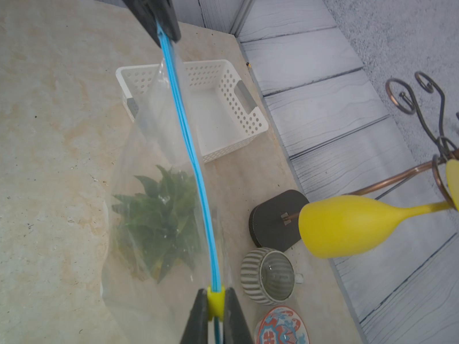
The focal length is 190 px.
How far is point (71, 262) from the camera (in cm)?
29.9
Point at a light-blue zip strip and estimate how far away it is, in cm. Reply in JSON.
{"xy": [164, 39], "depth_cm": 10.5}
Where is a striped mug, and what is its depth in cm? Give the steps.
Pixel: (269, 277)
Endpoints: (248, 295), (286, 257)
Size in the image = √((286 - 248)² + (295 - 257)²) = 54 px
True size ≈ 9.9 cm
Distance = focal length × true size / size in the image = 190 × 9.9 / 54 = 34.8 cm
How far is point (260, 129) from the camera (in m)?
0.479
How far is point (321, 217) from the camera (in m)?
0.259
